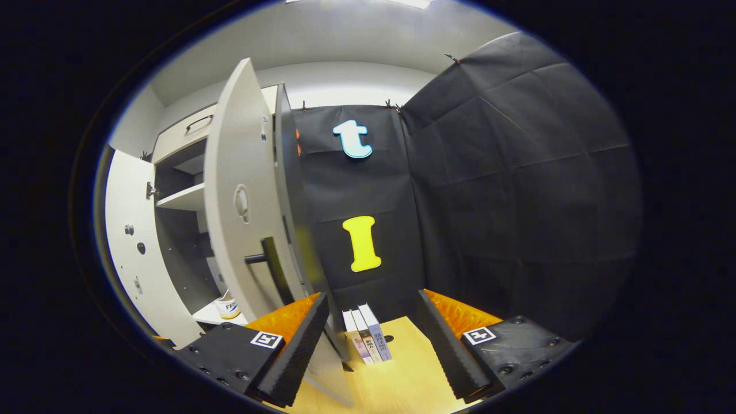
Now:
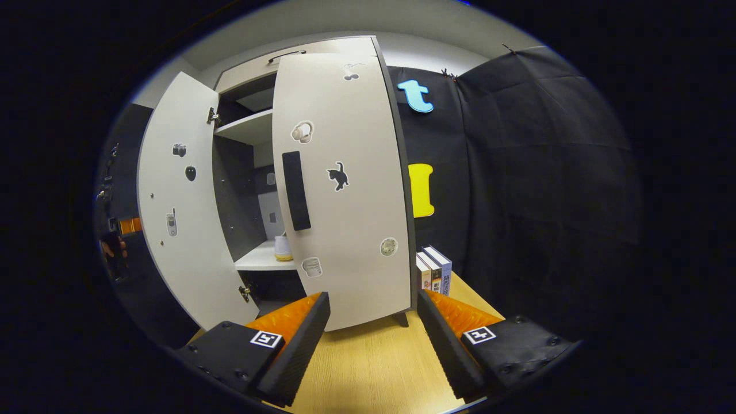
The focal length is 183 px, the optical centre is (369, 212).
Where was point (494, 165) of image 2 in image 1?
[441, 206]
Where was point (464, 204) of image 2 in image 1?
[413, 250]
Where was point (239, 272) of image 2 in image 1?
[198, 323]
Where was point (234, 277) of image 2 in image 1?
[194, 327]
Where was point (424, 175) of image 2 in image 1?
[365, 227]
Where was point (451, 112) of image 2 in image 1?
[393, 152]
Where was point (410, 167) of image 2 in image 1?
[348, 221]
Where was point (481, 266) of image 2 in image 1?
hidden
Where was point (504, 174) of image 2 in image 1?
[452, 214]
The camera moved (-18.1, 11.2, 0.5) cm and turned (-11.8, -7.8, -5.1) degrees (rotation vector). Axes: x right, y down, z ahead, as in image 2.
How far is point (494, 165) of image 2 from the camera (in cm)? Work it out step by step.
Match in image 1: (441, 206)
Lens distortion: too large to triangulate
Depth by eye ≈ 76.4 cm
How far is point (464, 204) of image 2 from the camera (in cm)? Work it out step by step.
Match in image 1: (413, 250)
Lens distortion: too large to triangulate
Depth by eye ≈ 95.0 cm
